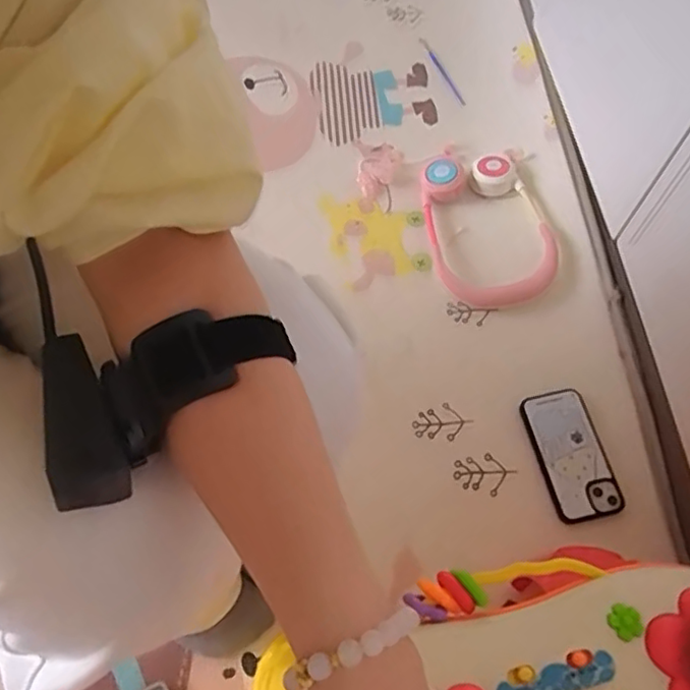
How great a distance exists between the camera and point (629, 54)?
80.8cm

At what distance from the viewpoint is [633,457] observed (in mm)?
706

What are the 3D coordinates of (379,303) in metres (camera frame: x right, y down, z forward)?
(0.045, -0.054, 0.827)

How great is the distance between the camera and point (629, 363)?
0.75 m

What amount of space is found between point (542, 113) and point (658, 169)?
256 mm

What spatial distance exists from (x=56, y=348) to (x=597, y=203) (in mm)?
753

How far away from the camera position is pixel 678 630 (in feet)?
1.19

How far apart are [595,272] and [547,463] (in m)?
0.26

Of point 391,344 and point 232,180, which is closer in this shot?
point 232,180

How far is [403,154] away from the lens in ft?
3.14

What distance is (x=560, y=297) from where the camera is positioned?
0.81 meters

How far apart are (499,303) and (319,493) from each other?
2.056 ft

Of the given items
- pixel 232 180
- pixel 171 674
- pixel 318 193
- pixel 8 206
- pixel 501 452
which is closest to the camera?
pixel 8 206

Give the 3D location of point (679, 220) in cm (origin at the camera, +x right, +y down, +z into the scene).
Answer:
(37.7, -14.1, 70.8)

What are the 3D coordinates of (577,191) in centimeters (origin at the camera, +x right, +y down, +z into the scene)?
(31.8, -21.0, 85.9)

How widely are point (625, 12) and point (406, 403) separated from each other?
0.61 metres

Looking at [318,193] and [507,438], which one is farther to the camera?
[318,193]

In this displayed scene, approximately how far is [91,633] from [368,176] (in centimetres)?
76.6

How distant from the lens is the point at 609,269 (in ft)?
2.62

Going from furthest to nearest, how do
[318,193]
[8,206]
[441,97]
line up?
[441,97]
[318,193]
[8,206]

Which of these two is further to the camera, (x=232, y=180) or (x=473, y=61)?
(x=473, y=61)

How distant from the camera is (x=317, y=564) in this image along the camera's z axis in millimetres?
226

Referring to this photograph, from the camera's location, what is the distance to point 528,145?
92.2cm
